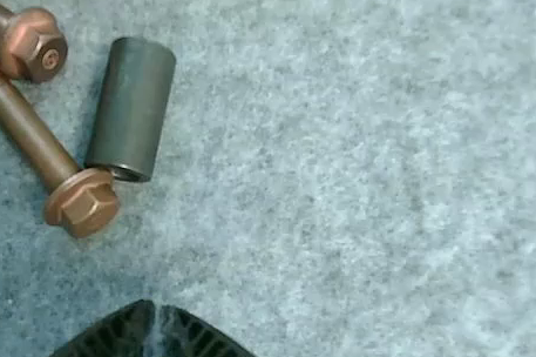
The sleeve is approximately 17 millimetres in width.
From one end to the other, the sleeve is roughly 36 millimetres.
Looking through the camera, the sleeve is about 132 millimetres away.
